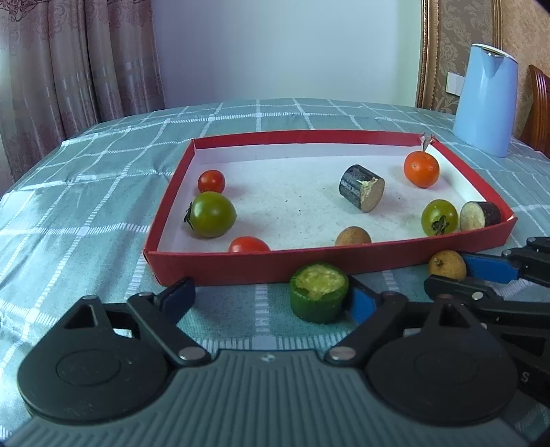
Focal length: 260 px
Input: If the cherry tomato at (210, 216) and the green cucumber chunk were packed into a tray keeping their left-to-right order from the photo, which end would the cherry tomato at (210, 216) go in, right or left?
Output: left
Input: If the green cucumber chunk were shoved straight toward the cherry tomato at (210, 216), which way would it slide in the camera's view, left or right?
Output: left
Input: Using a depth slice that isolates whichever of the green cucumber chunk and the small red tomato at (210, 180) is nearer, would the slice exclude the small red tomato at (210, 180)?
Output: yes
